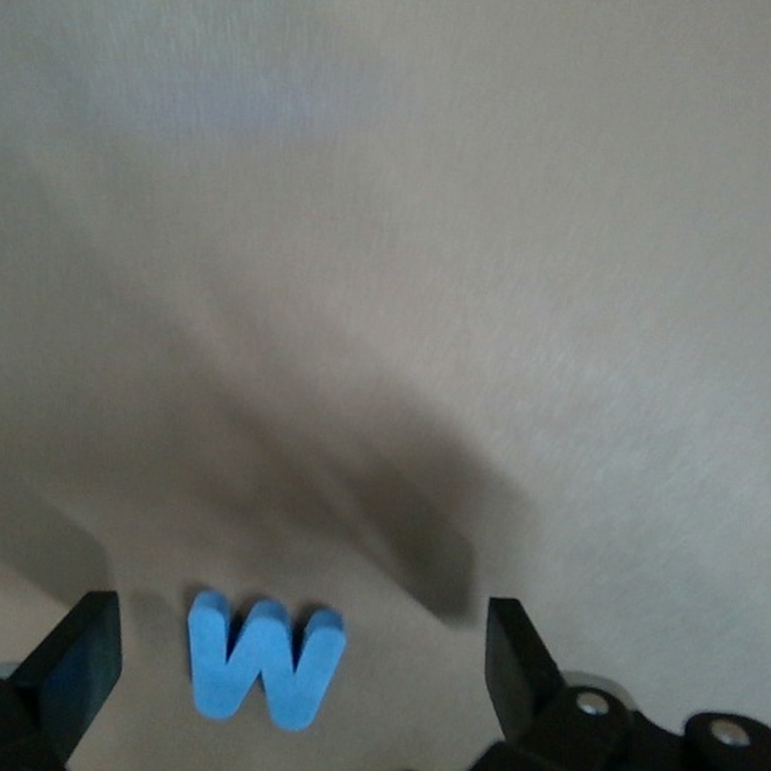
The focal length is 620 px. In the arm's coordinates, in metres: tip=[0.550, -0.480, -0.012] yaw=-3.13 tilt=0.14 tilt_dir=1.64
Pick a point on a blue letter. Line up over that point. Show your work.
Blue letter: pixel (294, 675)
Going straight down, the gripper lands at: (304, 627)
Gap right in the picture ≈ -0.002 m
Gap up in the picture ≈ -0.005 m
Picture right, in the arm's axes = (cos(yaw), sin(yaw)) = (cos(-3.13), sin(-3.13)) = (-1.000, -0.012)
Picture up, in the arm's axes = (-sin(yaw), cos(yaw)) = (0.012, -1.000)
Move = gap right × picture right + gap up × picture up = -0.002 × (-1.000, -0.012) + (-0.005) × (0.012, -1.000) = (0.002, 0.005) m
Target = tip + move = (0.550, -0.480) + (0.002, 0.005) = (0.552, -0.475) m
Distance to move = √(0.002² + 0.005²) = 0.005 m
Already lined up (within 0.02 m)? 0.005 < 0.02, so yes
